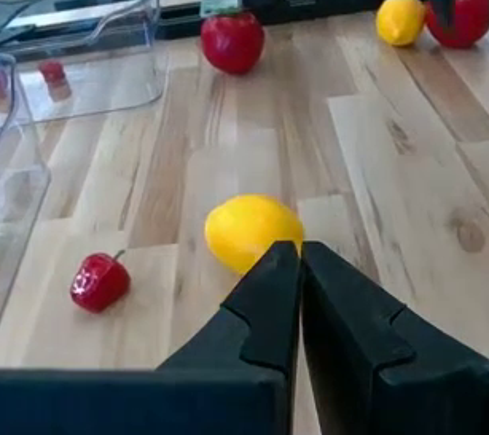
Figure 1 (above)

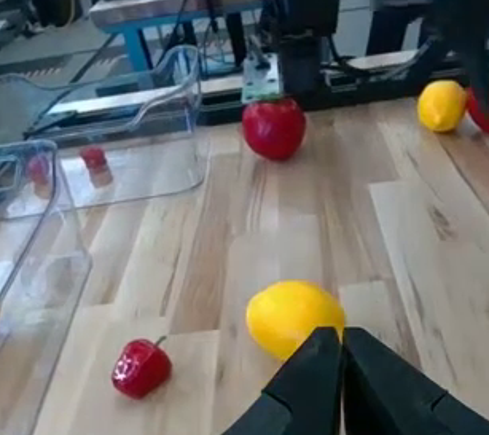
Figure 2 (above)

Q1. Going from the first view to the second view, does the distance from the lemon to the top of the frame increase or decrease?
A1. Increase.

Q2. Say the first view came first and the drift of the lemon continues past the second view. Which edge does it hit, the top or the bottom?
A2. The bottom.

